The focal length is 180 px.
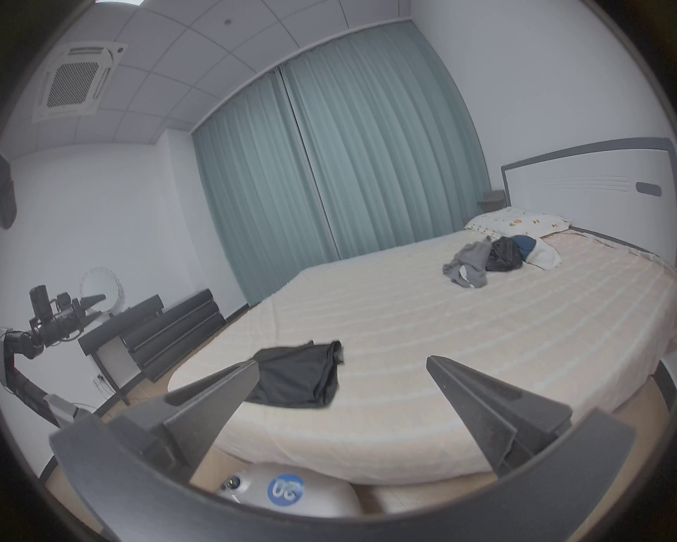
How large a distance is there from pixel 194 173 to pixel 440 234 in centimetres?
324.6

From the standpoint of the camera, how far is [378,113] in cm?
139.7

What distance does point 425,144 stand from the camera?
140.2cm

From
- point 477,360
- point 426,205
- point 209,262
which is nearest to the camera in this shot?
point 477,360

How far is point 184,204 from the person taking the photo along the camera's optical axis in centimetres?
185.9

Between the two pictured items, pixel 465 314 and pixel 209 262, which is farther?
pixel 209 262

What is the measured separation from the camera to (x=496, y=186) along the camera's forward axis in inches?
50.63

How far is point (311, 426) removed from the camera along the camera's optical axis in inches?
11.53

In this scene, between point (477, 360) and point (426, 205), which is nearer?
point (477, 360)

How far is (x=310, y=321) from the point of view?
722 mm

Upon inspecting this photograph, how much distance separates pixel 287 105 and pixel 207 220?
5.939 feet

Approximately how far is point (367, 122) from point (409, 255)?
137.6cm

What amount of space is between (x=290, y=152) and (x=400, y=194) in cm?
123.5

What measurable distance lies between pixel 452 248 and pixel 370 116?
1464 millimetres

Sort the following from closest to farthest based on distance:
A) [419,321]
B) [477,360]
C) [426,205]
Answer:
1. [477,360]
2. [419,321]
3. [426,205]

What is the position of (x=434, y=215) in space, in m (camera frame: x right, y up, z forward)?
(0.927, 0.539, 1.599)

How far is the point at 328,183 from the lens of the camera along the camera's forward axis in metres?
1.745

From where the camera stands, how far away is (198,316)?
1866mm

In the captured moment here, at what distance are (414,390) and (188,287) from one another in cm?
282.0

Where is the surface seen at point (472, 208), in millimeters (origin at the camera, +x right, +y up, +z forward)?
(1343, 632, 1529)

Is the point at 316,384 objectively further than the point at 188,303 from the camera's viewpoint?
No

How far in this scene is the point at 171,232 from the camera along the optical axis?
1.948m

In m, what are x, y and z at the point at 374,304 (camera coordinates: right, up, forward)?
(0.140, -0.126, 0.696)
